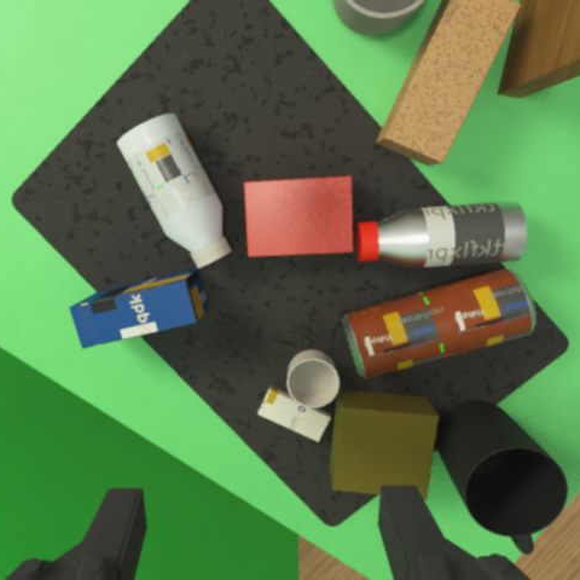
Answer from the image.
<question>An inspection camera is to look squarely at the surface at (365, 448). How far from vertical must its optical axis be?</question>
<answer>about 0°</answer>
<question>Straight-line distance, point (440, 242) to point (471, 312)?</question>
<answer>about 2 inches</answer>
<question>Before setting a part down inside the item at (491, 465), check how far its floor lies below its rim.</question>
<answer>about 3 inches</answer>
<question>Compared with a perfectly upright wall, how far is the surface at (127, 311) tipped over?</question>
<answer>about 90°</answer>
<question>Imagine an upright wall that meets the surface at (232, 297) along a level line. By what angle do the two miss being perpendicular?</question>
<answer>about 0°</answer>
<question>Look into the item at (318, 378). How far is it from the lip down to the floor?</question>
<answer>about 1 inch</answer>
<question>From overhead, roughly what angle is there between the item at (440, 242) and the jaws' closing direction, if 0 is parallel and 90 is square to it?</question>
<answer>about 3°</answer>
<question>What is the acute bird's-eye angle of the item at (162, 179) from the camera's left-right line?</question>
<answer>about 64°</answer>
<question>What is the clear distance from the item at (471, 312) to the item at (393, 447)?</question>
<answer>about 1 inch</answer>
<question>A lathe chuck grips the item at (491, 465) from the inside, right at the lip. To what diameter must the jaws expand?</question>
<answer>about 3 inches</answer>
